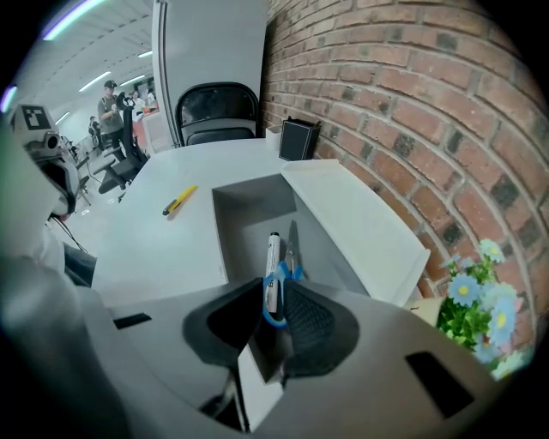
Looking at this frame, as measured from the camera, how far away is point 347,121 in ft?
0.875

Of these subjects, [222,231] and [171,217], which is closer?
[222,231]

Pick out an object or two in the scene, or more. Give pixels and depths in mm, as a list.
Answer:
- open grey box [244, 207]: 223 mm

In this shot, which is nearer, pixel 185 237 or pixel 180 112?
pixel 185 237

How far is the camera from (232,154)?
1.272 ft

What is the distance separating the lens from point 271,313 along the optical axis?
12.4 cm

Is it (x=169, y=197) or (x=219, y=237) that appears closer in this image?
(x=219, y=237)

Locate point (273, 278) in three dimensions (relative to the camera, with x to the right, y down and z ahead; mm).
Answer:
(-3, 73, 146)

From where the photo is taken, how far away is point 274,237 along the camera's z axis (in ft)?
0.601

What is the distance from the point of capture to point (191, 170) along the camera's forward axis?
0.315m

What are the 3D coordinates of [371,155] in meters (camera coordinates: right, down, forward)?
(0.221, -0.141, 0.240)

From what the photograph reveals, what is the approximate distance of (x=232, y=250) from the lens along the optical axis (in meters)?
0.182

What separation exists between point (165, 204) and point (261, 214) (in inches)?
8.29

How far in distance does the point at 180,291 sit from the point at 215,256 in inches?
2.74

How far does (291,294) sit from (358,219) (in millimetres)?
130

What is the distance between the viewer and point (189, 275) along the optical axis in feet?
0.502

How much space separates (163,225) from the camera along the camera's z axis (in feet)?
0.643

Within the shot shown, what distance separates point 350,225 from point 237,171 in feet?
0.971
